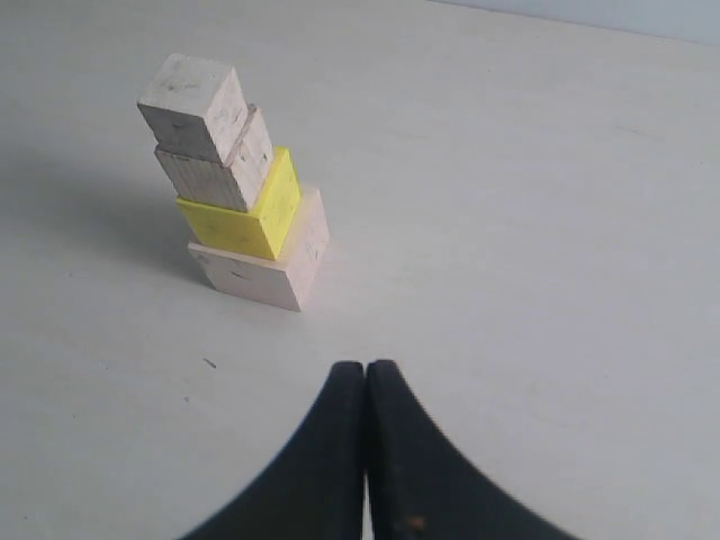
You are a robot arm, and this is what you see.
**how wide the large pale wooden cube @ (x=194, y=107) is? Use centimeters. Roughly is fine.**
Approx. 6 centimeters

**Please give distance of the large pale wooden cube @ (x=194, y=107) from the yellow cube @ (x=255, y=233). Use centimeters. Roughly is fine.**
Approx. 11 centimeters

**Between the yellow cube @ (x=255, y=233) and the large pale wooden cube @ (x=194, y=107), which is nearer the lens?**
The large pale wooden cube

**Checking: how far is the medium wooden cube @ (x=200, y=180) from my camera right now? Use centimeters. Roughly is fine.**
Approx. 34 centimeters

